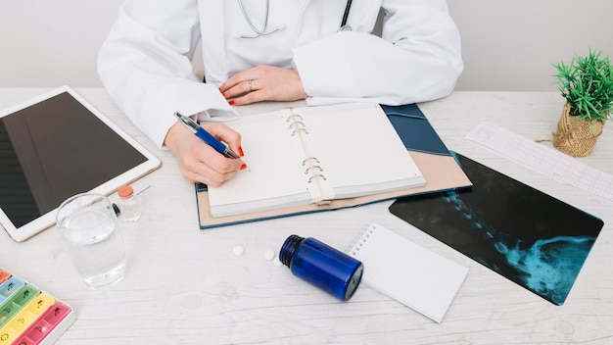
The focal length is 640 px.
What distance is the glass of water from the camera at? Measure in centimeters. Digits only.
66.3
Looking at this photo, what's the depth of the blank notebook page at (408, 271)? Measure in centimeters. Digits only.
69.9
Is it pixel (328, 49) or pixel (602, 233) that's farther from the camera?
pixel (328, 49)
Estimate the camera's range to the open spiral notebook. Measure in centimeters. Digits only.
80.9
